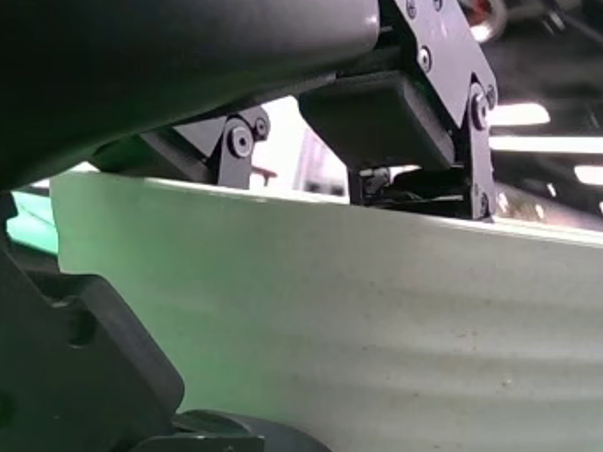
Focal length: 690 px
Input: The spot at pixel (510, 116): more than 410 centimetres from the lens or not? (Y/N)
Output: Y
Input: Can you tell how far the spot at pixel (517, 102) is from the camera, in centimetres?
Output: Roughly 553.7 centimetres from the viewpoint.
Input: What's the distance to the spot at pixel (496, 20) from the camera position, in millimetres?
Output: 4605 millimetres or so.
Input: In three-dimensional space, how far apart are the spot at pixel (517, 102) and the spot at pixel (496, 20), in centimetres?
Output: Best guess: 110.6 centimetres.
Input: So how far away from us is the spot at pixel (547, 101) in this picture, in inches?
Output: Estimated at 210.8 inches.
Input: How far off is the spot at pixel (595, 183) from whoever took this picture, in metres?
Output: I'd estimate 5.293 metres.
